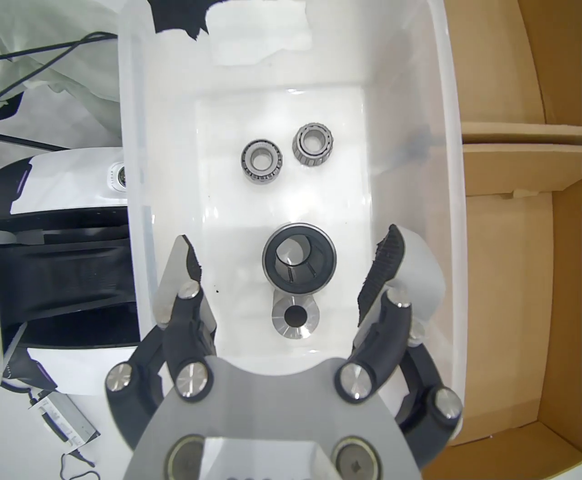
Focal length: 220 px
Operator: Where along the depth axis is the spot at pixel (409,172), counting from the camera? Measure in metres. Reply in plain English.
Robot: From the viewpoint of this photo, the spot at pixel (409,172) is 0.157 metres away.
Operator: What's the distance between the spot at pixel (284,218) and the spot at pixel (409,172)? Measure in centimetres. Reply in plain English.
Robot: The distance of the spot at pixel (284,218) from the spot at pixel (409,172) is about 11.4 centimetres.
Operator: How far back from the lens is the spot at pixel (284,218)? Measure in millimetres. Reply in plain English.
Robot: The camera sees the spot at pixel (284,218) at a depth of 215 millimetres.
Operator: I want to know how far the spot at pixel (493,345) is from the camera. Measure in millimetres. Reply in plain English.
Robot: Along the camera's viewing axis, the spot at pixel (493,345) is 216 millimetres out.
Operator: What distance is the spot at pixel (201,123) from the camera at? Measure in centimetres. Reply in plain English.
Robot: The estimated depth of the spot at pixel (201,123) from the camera is 20.9 centimetres.
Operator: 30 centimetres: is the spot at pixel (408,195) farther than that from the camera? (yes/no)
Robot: No
